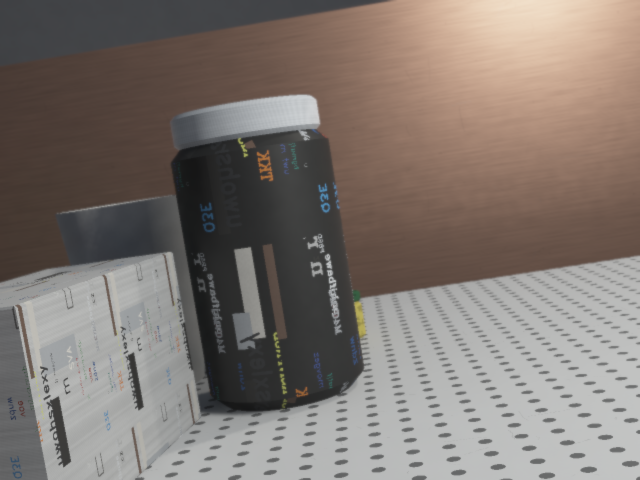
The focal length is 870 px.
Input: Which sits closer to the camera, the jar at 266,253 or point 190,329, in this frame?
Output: jar at 266,253
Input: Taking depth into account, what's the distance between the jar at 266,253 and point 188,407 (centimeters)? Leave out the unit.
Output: 7
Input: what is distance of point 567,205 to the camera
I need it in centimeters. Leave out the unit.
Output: 92
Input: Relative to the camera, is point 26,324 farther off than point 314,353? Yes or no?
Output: No.
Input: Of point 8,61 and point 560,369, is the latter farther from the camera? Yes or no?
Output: No.
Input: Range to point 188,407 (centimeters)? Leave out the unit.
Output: 37
